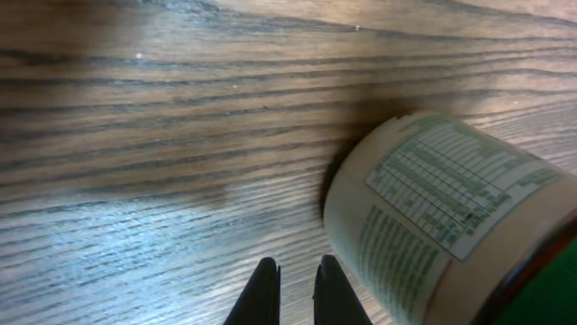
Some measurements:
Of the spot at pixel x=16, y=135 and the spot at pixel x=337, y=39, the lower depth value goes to the spot at pixel x=16, y=135.
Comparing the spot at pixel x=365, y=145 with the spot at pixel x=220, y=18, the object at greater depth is the spot at pixel x=365, y=145.
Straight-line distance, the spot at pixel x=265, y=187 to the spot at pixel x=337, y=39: 5 centimetres.
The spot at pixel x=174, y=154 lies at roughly 9 centimetres from the camera.
